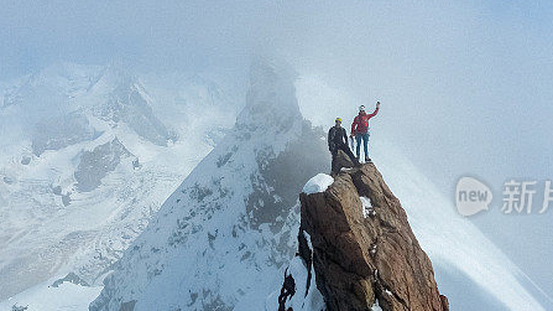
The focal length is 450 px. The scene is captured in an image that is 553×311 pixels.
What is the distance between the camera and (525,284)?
4437 cm

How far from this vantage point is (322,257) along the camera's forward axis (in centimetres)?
1645

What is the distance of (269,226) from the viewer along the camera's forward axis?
61533 millimetres

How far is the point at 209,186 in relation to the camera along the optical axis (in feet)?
242

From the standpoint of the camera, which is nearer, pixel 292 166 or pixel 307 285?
pixel 307 285

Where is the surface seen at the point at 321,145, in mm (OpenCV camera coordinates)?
(5843, -1209, 60572)

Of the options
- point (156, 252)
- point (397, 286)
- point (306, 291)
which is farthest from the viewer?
point (156, 252)

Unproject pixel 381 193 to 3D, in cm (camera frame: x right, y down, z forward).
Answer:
(458, 172, 2002)

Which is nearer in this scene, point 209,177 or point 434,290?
point 434,290

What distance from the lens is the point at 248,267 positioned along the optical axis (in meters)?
58.5

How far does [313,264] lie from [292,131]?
47506 mm

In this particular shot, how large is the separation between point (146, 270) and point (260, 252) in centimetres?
2217

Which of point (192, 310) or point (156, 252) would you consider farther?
point (156, 252)

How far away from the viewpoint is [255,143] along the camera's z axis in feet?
234

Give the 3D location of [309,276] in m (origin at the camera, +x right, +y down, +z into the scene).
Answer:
(1.39, 5.04, 18.36)

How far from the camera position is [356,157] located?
2309 cm

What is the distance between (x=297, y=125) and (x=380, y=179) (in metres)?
42.8

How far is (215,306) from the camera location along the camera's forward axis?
57.9m

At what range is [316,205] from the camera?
17.1 m

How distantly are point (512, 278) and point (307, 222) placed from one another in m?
34.3

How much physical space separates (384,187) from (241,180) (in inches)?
1944

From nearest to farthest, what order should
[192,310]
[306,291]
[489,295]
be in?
[306,291] < [489,295] < [192,310]

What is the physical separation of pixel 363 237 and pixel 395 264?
4.80ft
